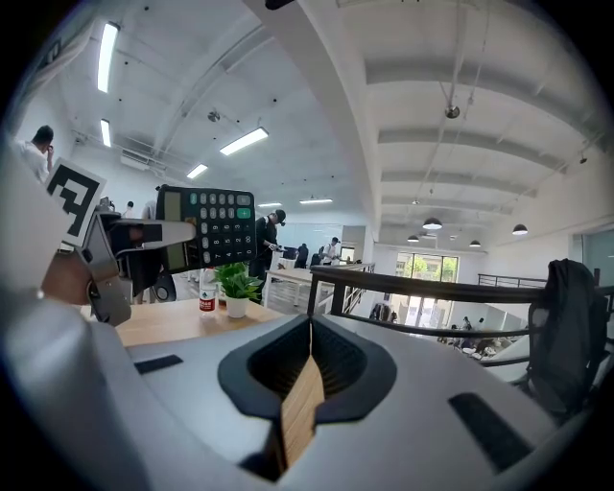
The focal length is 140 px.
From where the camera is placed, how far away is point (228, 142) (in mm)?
3218

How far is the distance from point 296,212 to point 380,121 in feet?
16.013

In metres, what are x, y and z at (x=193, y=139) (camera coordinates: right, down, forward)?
(-3.241, -2.964, 2.895)

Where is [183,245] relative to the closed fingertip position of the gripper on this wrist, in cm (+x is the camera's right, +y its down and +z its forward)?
(-16.0, -5.2, 5.3)

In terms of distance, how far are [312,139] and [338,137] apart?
2.509m

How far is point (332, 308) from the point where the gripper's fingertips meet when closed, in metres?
0.707

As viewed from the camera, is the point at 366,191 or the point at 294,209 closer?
the point at 366,191

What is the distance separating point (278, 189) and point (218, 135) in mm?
3489

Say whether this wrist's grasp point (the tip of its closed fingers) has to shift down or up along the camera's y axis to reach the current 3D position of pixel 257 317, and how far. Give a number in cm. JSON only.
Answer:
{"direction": "down", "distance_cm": 28.9}

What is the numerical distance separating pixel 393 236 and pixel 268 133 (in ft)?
21.363

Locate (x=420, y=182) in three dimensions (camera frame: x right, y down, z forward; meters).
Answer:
(3.377, -1.881, 3.555)

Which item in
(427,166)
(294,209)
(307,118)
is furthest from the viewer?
(294,209)

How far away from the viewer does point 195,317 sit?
1.540 feet

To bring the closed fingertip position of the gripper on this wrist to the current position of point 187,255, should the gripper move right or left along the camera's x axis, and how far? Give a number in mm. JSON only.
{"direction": "left", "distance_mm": 158}

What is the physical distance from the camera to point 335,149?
333.4cm

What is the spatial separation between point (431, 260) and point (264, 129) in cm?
780.1

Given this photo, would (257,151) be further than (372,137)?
Yes

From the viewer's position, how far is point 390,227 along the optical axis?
6.353m

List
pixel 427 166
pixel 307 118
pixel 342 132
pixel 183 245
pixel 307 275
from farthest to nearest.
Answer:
pixel 427 166 → pixel 307 118 → pixel 307 275 → pixel 342 132 → pixel 183 245

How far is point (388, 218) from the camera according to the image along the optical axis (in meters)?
6.204

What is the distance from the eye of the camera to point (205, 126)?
2.505m

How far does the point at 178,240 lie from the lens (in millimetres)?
141

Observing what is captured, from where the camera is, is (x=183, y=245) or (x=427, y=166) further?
(x=427, y=166)

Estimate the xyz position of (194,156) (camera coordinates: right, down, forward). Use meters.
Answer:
(-3.877, -2.990, 3.717)

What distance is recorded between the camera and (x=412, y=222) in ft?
19.491

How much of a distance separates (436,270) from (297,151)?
7.521 meters

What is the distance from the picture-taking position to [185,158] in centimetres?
372.1
